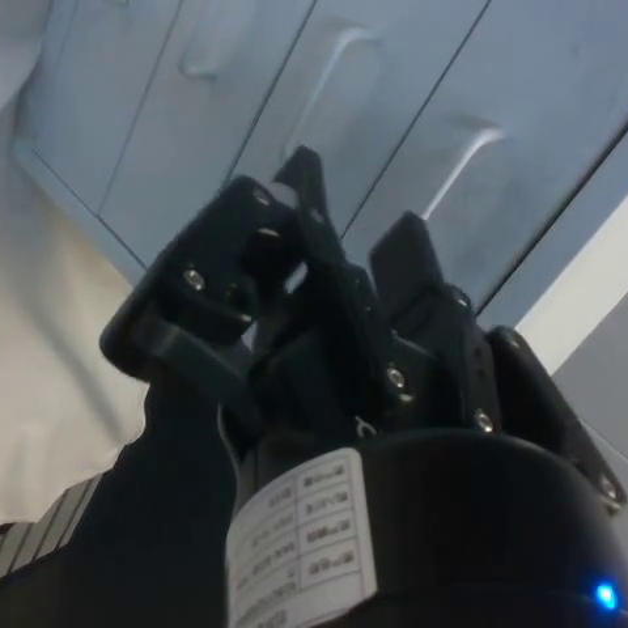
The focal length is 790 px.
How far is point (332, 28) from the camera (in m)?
0.37
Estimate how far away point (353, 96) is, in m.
0.37
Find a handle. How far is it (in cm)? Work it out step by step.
Location: (224, 22)
Opposite edges: (197, 26), (238, 46)
Size in pixels = sqrt((238 - 197)^2 + (46 - 26)^2) = 46 px
Actual size ≈ 2.4 cm
Distance = focal length * actual size / size in pixels = 790 * 2.4 / 46 = 41.2 cm
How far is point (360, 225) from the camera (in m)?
0.38
